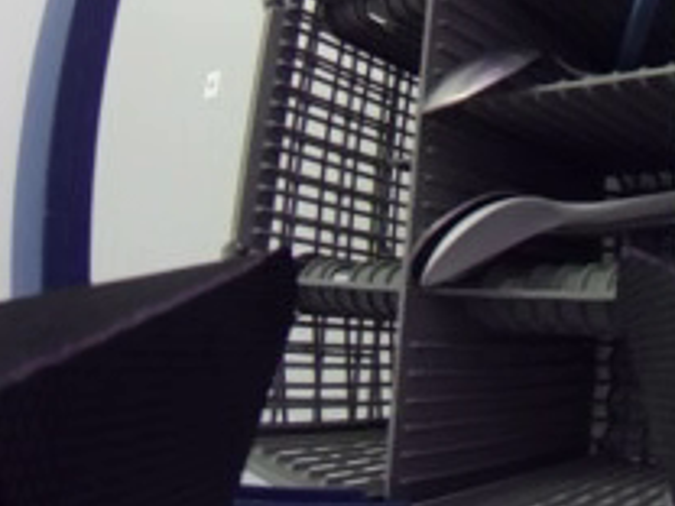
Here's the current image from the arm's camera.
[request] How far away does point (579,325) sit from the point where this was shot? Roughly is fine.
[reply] 175 millimeters
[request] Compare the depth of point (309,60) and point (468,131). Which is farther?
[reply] point (309,60)
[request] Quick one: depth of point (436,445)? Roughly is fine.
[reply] 190 millimeters
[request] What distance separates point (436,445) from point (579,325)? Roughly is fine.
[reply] 49 millimeters
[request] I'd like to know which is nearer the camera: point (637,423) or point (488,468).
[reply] point (488,468)
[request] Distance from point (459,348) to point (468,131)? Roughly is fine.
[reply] 60 millimeters
